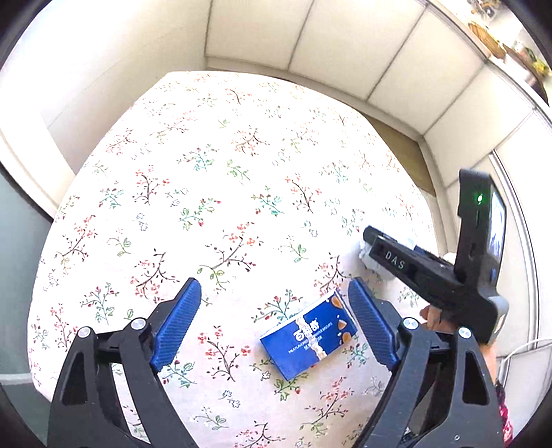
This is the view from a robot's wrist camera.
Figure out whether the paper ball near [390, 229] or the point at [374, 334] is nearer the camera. The point at [374, 334]
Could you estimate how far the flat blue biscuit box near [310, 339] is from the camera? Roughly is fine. About 0.19 m
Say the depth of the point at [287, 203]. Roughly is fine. About 0.27 m
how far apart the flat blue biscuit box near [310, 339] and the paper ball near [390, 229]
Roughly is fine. About 0.15 m
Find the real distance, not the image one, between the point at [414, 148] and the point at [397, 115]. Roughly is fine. About 0.21 m
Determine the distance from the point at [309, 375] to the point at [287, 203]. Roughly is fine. About 0.21 m
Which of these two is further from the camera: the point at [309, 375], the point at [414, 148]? The point at [414, 148]
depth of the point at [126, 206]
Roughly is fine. About 0.21 m
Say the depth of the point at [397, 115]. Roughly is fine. About 0.86 m
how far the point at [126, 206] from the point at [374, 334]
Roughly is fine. About 0.27 m
